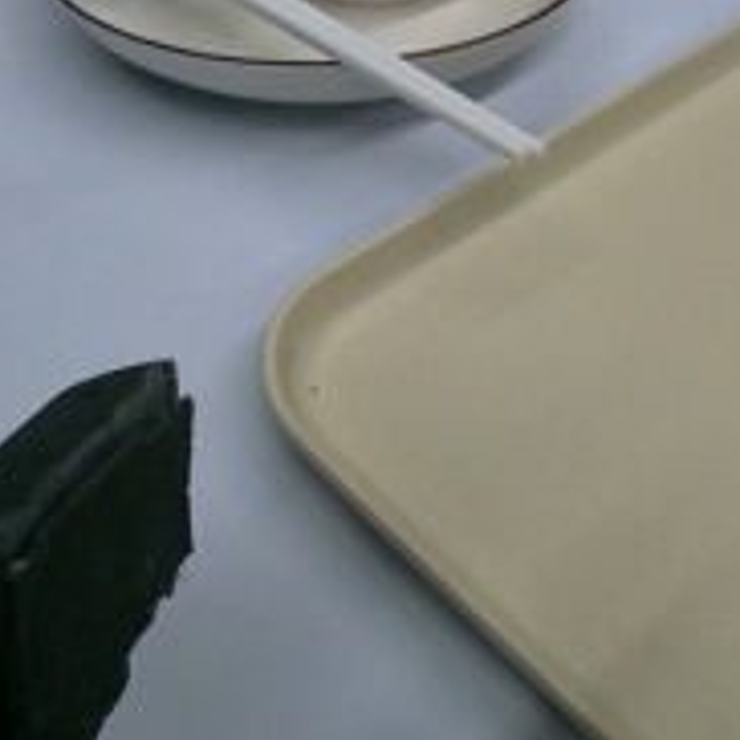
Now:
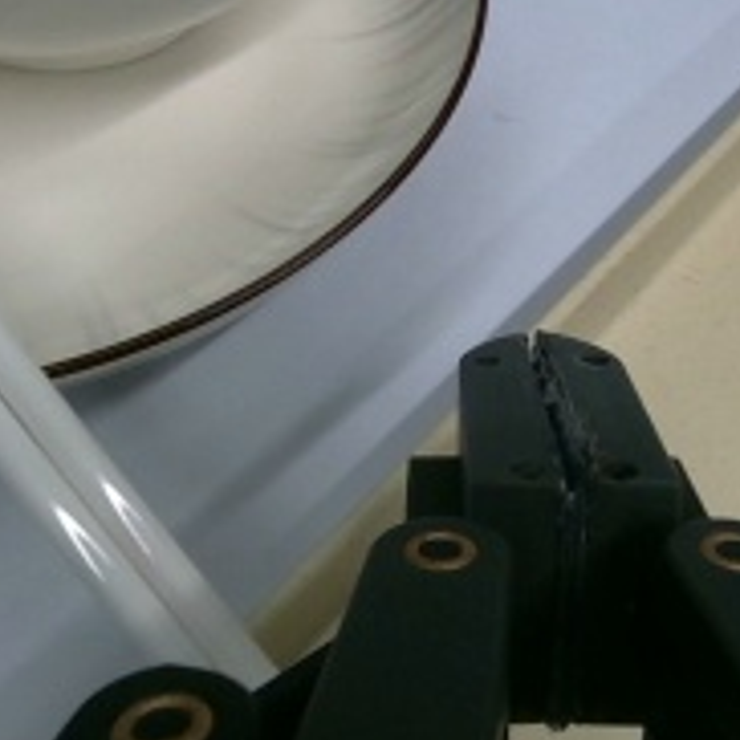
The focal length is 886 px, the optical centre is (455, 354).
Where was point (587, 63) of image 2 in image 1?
[660, 20]
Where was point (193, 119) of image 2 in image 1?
[438, 27]
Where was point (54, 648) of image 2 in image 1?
[375, 225]
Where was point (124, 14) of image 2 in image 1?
out of view
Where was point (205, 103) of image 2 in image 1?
[444, 21]
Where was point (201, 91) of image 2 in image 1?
[442, 17]
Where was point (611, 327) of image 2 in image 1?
[671, 119]
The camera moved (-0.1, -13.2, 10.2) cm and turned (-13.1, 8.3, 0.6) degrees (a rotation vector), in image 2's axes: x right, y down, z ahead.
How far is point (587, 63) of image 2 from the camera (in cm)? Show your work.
In image 1: (660, 20)
Lens distortion: small
Corrected for the turn = (660, 20) rotated by (13.1, -8.3, -0.6) degrees = (540, -228)
Disparity in y = -228 - 63 = -291 px
Pixels from centre = -228 - 354 = -582 px
Depth = (focal length * move down - pixels from centre * move ahead) / disparity = (886 * (-13.2) - (-582) * 10.2) / (-291) = (-11695.2 - (-5936.4)) / (-291) = -5758.8 / (-291) = 19.8 cm
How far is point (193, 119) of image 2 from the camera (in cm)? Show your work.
In image 1: (438, 27)
Lens distortion: small
Corrected for the turn = (438, 27) rotated by (13.1, -8.3, -0.6) degrees = (292, -236)
Disparity in y = -236 - 119 = -355 px
Pixels from centre = -236 - 354 = -590 px
Depth = (focal length * move down - pixels from centre * move ahead) / disparity = (886 * (-13.2) - (-590) * 10.2) / (-355) = (-11695.2 - (-6018)) / (-355) = -5677.2 / (-355) = 16.0 cm
